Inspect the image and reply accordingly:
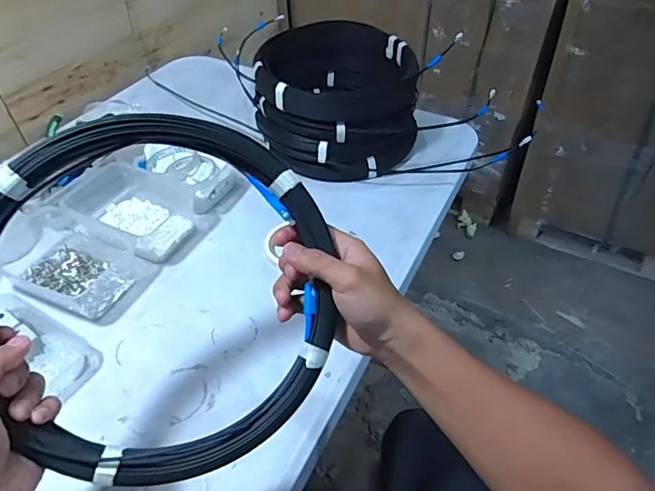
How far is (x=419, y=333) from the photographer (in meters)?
0.392

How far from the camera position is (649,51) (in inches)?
43.14

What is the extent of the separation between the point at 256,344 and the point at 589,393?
106.2 cm

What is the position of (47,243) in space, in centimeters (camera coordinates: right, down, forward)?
(-41.6, -0.2, 73.1)

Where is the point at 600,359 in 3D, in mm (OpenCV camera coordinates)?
(794, 331, 1347)

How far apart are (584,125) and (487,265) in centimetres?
53.6

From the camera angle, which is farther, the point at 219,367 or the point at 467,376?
the point at 219,367

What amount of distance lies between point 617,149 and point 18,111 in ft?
4.811

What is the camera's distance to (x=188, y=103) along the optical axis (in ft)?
3.153

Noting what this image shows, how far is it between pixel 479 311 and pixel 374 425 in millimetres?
499

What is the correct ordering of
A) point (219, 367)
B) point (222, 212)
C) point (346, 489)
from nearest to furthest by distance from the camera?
point (219, 367) → point (222, 212) → point (346, 489)

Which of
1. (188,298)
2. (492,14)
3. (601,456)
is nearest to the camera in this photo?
(601,456)

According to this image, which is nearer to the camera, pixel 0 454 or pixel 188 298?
pixel 0 454

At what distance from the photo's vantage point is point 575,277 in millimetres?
1548

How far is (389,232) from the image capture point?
2.409ft

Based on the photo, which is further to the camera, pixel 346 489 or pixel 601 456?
pixel 346 489

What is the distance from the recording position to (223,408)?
54.5 centimetres

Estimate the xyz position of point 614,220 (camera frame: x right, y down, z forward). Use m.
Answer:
(0.906, -0.077, 1.468)

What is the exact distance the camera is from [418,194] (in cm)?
78.2

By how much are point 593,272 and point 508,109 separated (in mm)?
627

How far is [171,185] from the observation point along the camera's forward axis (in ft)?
2.547

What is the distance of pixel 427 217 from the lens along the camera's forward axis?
2.460ft

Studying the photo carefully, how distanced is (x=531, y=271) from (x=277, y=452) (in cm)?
131.5
